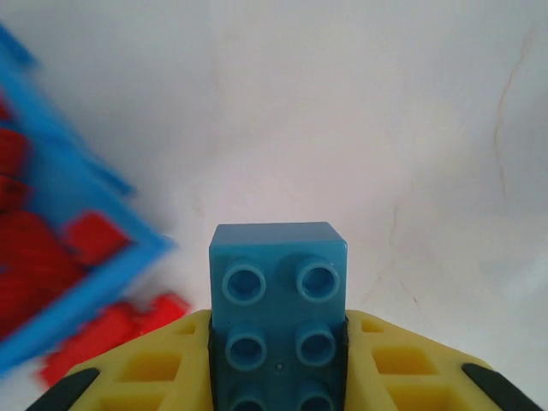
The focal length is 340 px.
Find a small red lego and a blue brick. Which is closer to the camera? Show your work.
Small red lego: pixel (14, 145), depth: about 24.7 cm
Blue brick: pixel (278, 274), depth: about 7.7 cm
Comparison: 7.7 < 24.7
Answer: blue brick
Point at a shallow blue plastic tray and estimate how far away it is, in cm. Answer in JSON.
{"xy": [71, 192], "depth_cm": 26.3}
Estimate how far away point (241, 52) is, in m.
0.300
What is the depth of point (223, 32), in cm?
30.2
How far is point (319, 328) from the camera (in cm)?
7.7
